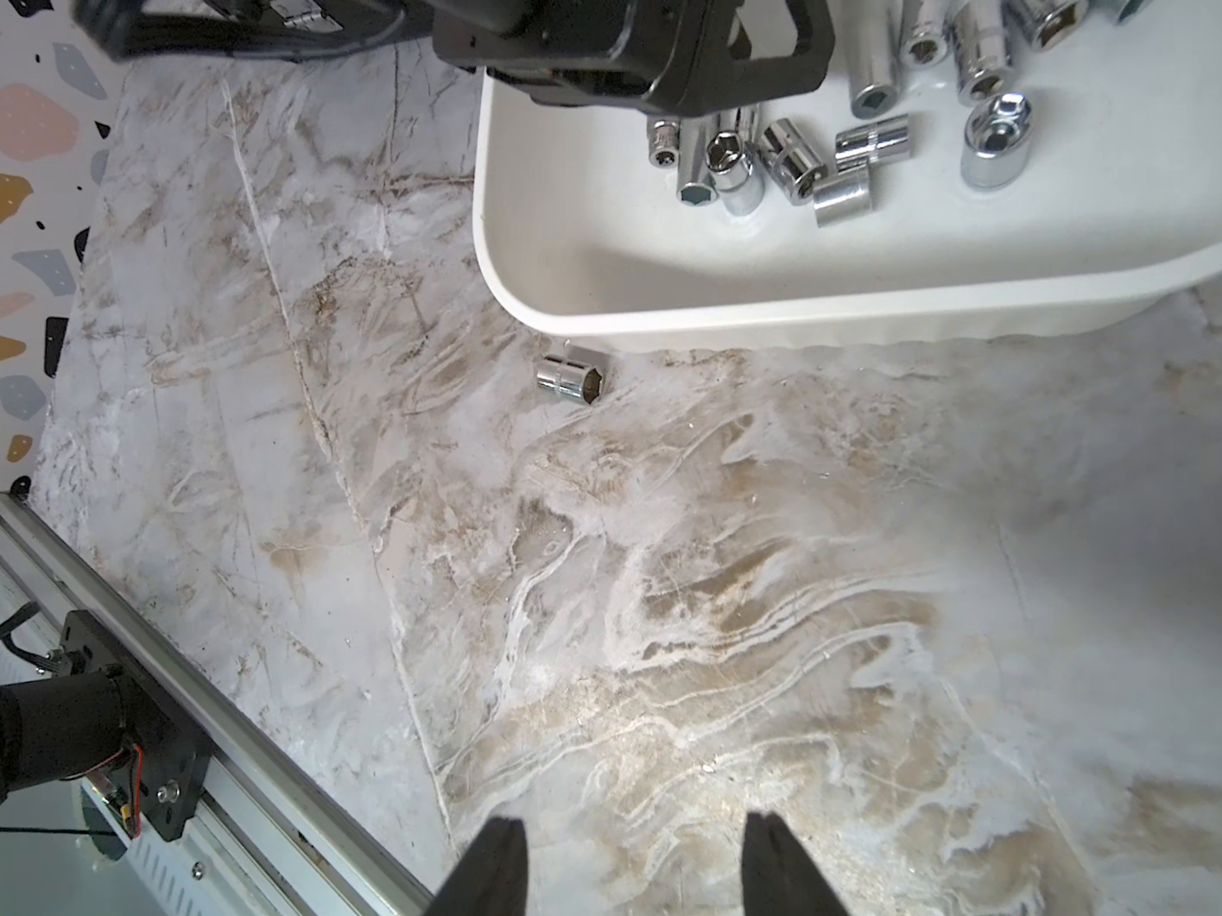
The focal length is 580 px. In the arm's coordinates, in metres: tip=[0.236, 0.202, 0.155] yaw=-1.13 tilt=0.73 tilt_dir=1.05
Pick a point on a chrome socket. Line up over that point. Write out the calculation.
Chrome socket: pixel (1003, 120)
Going straight down, the gripper lands at: (808, 699)
Gap right in the picture ≈ 0.070 m
Gap up in the picture ≈ 0.179 m
Picture right, in the arm's axes = (cos(yaw), sin(yaw)) = (cos(-1.13), sin(-1.13)) = (0.427, -0.904)
Picture up, in the arm's axes = (-sin(yaw), cos(yaw)) = (0.904, 0.427)
Move = gap right · picture right + gap up · picture up = 0.070 · (0.427, -0.904) + 0.179 · (0.904, 0.427) = (0.192, 0.013) m
Target = tip + move = (0.236, 0.202) + (0.192, 0.013) = (0.428, 0.215) m
Length of the move = √(0.192² + 0.013²) = 0.192 m
Already lined up (within 0.02 m)? 0.192 ≥ 0.02, so no
